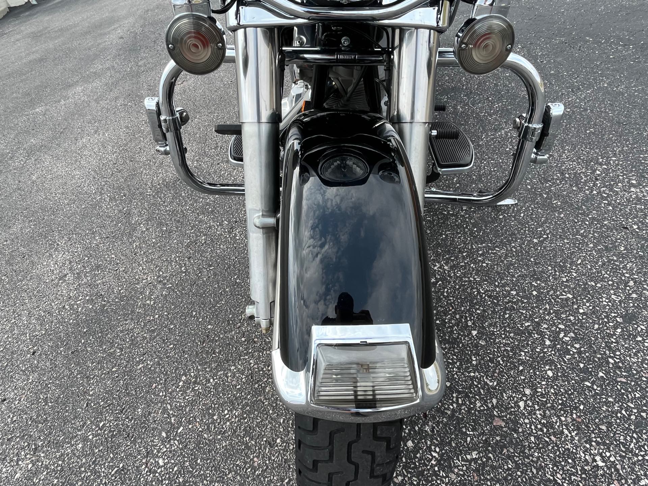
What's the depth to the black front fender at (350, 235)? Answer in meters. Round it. about 0.67 meters
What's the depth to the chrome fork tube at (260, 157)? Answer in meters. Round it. about 0.84 meters
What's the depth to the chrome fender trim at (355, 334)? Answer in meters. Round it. about 0.63 meters
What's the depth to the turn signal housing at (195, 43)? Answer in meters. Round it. about 0.78 meters
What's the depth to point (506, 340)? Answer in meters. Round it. about 1.16 meters
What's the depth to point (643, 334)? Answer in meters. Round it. about 1.14 meters
